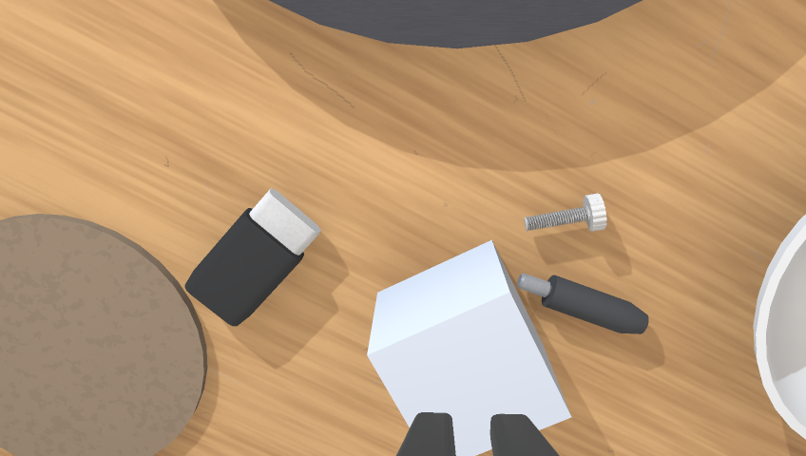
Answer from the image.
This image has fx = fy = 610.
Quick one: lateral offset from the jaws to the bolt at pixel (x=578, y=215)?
42 millimeters right
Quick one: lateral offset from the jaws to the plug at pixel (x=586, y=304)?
47 millimeters right
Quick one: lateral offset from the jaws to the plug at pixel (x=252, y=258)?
64 millimeters left
